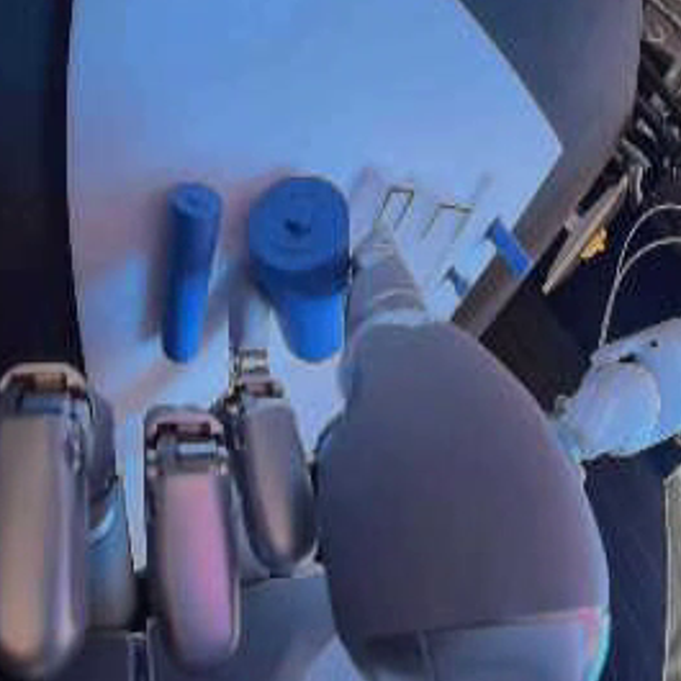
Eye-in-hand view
**What's the spatial distance between the slimmer blue peg @ [188, 265] and pixel [186, 317]? Tell me briefly.**
Roughly 1.6 cm.

**I need to know if the slimmer blue peg @ [188, 265] is closer than 16 cm to the camera.**
Yep.

**Tell me if pixel [489, 68] is nearer to the camera than 20 cm.**
Yep.

**How far away does pixel [268, 145] sit from the point where this was shot? Tell me briefly.**
10.3 cm, roughly.

**Calculate the distance from pixel [489, 68] to pixel [229, 37]. Tell me briefly.**
About 13.5 cm, straight-line.

**Give the depth of pixel [229, 37] relative to the camera. Answer in a sentence.**
It's about 7.3 cm away.

**Has pixel [186, 317] got more than 8.1 cm of space between it and the camera?**
Yep.

